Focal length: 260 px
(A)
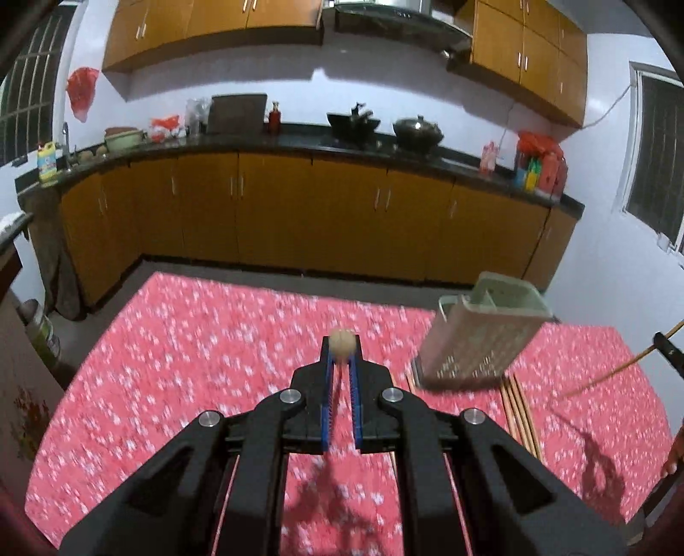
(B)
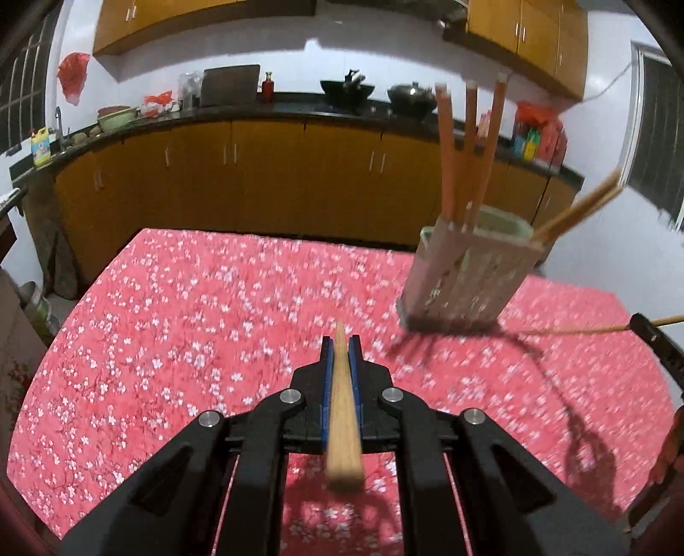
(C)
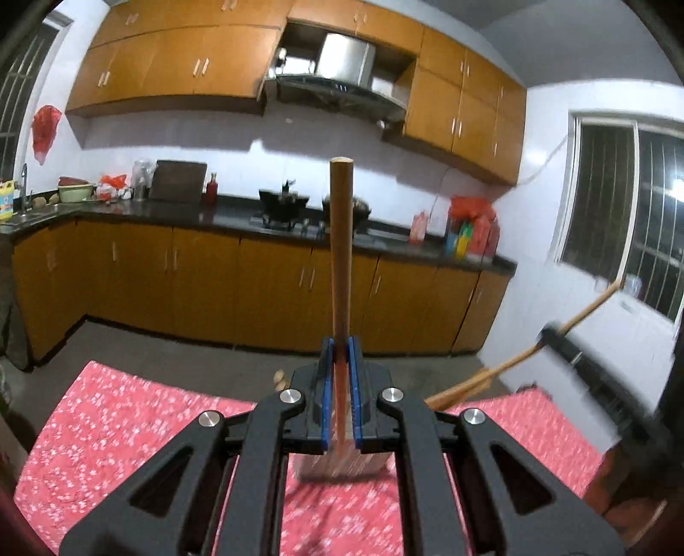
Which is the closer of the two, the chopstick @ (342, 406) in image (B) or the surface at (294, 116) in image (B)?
The chopstick @ (342, 406) in image (B), I think.
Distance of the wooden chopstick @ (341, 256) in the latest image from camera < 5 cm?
no
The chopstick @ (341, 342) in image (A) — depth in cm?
About 11.7 cm.
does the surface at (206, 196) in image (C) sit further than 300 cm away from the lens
no
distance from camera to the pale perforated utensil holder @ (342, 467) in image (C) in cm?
The depth is 30.1 cm.
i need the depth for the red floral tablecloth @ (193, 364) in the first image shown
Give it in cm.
Around 27.9 cm.
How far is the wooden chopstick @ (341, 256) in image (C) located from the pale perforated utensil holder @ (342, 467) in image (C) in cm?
~34.3 cm
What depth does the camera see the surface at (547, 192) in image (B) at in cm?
I'd say 131.3 cm.
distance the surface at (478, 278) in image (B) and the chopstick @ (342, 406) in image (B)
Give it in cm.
Looks like 22.6 cm.
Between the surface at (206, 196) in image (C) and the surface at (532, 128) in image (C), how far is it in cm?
Just about 261.1 cm.
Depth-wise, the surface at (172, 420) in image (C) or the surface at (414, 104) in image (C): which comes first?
Going with the surface at (172, 420) in image (C).
